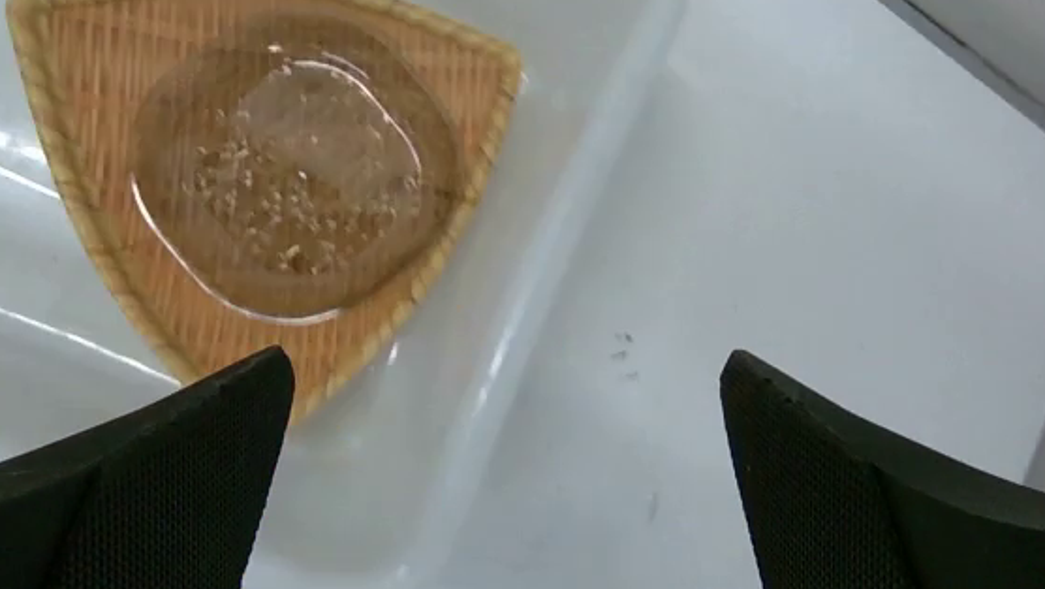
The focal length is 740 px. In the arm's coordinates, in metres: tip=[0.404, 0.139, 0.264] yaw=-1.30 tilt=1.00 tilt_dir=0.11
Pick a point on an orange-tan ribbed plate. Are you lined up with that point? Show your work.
Orange-tan ribbed plate: at (100, 44)
Going straight down, the gripper lands at: (407, 353)
Gap right in the image ≈ -0.147 m
Gap up in the image ≈ 0.140 m
Image right, in the arm's axes = (cos(yaw), sin(yaw)) = (cos(-1.30), sin(-1.30)) = (0.267, -0.964)
Image up, in the arm's axes = (-sin(yaw), cos(yaw)) = (0.964, 0.267)
Move = gap right * image right + gap up * image up = -0.147 * (0.267, -0.964) + 0.140 * (0.964, 0.267) = (0.096, 0.179) m
New position = tip + move = (0.404, 0.139) + (0.096, 0.179) = (0.500, 0.318) m
Distance to move = sqrt(0.096^2 + 0.179^2) = 0.203 m
Lined up (within 0.02 m)? 0.203 >= 0.02, so no
